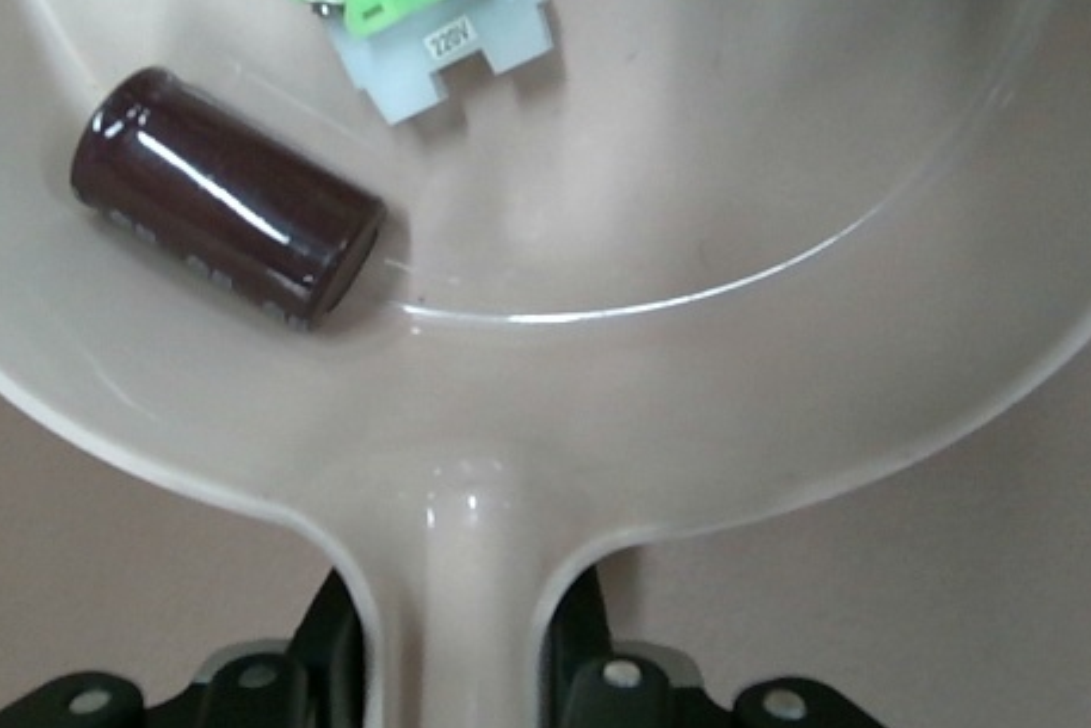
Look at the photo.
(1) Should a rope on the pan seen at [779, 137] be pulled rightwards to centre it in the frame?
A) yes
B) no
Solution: B
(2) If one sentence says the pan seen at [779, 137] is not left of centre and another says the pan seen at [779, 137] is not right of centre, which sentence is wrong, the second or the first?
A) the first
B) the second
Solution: B
